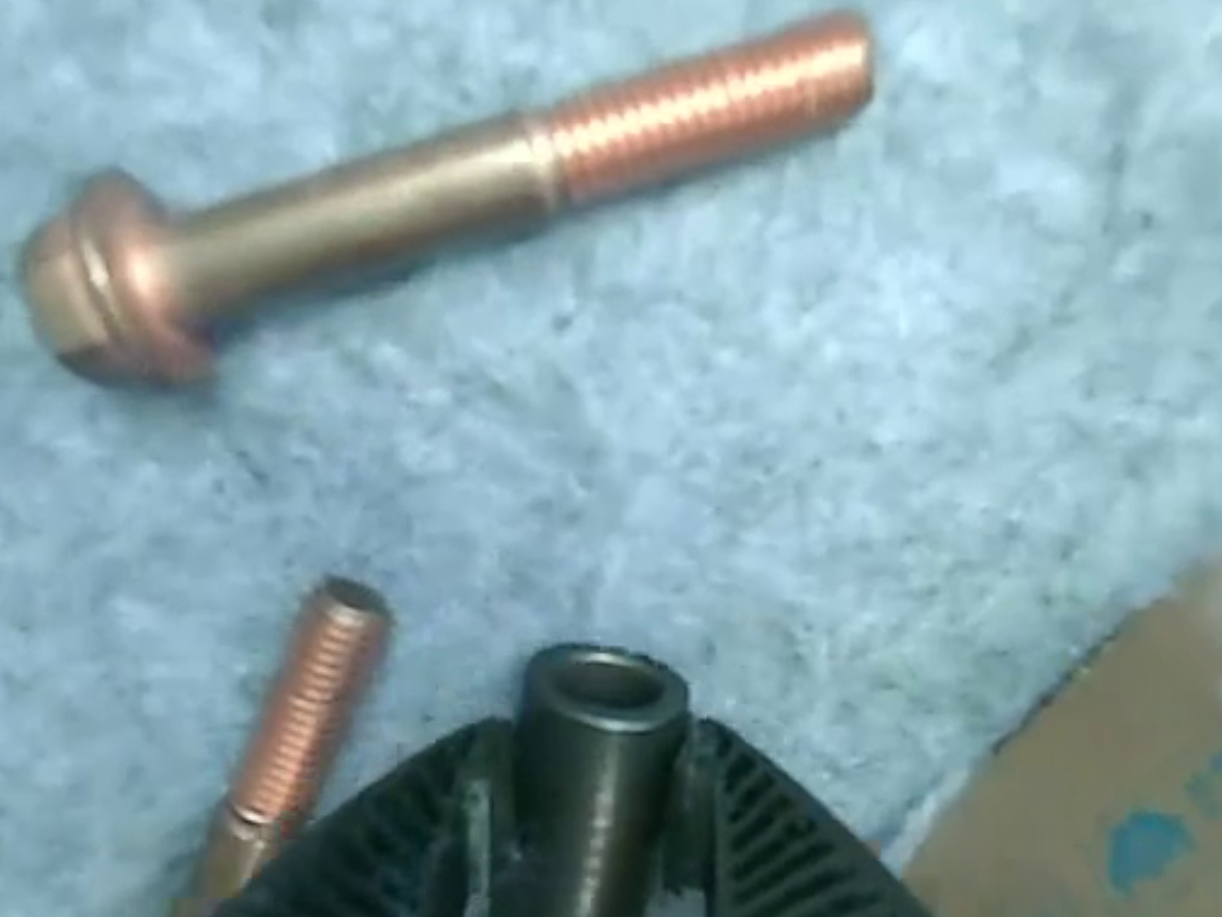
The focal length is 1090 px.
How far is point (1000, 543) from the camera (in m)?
0.12
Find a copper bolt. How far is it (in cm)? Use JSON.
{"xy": [124, 277], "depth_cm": 9.4}
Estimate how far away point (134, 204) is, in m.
0.10
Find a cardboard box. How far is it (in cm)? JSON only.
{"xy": [1148, 869], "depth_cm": 9.9}
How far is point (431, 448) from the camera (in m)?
0.11
